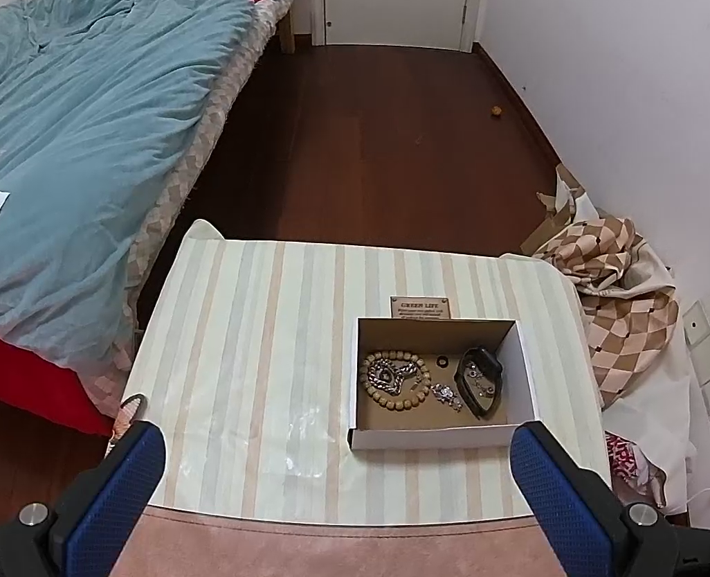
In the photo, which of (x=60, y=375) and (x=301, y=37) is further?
(x=301, y=37)

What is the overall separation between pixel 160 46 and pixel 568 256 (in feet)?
3.386

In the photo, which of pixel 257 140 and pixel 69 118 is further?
pixel 257 140

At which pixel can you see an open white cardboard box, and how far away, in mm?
(433,440), 390 mm

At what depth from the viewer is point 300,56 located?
2086mm

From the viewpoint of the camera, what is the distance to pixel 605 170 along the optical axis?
1.117 m

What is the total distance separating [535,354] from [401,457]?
216mm

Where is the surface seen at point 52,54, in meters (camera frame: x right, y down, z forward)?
(-1.032, -0.828, 1.029)

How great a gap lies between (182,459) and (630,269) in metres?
1.006

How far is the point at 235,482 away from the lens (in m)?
0.392

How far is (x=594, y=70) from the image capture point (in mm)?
1083

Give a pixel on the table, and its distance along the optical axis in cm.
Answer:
(257,356), 48.4 cm

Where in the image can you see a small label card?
[420,307]

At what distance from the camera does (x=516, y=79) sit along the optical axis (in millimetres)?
1733

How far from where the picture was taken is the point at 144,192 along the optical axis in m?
0.563

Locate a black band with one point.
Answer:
(478, 382)

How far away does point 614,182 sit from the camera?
1.074 meters

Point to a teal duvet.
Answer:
(21, 163)

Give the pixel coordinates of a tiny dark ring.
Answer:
[442, 361]

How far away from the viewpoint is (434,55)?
7.078ft

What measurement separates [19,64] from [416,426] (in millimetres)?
1785

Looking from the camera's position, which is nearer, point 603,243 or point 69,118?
point 69,118

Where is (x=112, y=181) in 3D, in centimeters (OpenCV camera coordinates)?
(-32.9, -14.9, 50.0)
